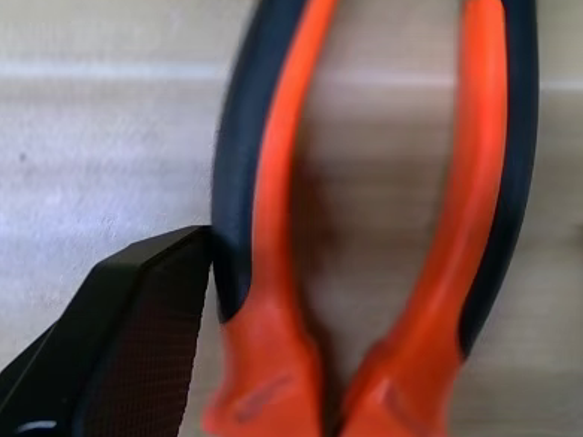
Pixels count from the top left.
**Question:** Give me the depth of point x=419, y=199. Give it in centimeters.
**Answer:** The camera is 11.1 centimeters from point x=419, y=199.

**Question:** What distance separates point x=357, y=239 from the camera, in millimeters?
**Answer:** 112 millimeters or so.

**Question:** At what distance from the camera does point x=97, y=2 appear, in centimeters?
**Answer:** Roughly 11.8 centimeters.

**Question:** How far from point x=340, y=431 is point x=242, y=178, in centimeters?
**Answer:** They're about 4.5 centimeters apart.

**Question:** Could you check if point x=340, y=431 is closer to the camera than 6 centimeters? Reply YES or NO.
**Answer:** NO

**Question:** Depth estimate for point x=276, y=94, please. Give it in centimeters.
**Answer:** 9.4 centimeters from the camera.

